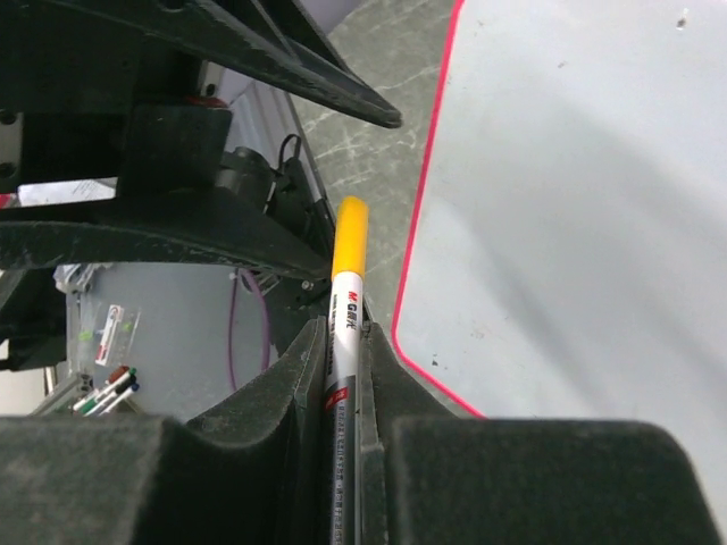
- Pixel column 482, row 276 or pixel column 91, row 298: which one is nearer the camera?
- It's pixel column 482, row 276.
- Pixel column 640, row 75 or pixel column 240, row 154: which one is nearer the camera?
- It's pixel column 640, row 75.
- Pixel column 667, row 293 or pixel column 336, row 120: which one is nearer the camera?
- It's pixel column 667, row 293.
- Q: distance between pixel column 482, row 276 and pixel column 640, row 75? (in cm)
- Around 15.7cm, point to point.
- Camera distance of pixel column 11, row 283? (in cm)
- 104.9cm or so.
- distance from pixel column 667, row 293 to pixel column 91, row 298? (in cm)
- They're about 88.0cm apart.
